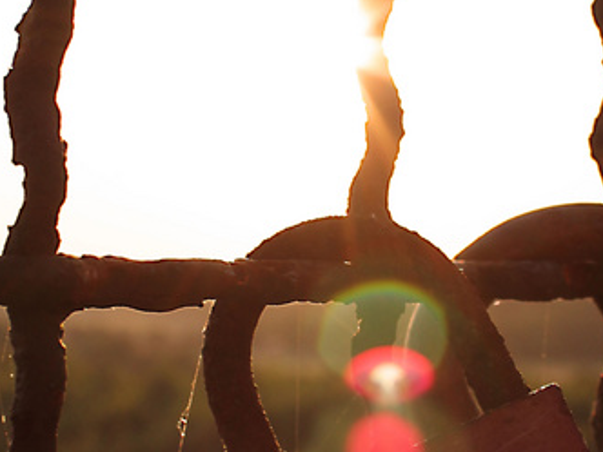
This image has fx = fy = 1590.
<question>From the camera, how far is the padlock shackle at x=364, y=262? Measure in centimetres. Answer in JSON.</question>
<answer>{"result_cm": 16.6}</answer>
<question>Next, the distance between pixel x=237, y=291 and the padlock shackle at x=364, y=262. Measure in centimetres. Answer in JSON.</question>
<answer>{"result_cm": 1.4}</answer>
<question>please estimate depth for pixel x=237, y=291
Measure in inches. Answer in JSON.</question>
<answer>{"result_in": 6.3}</answer>
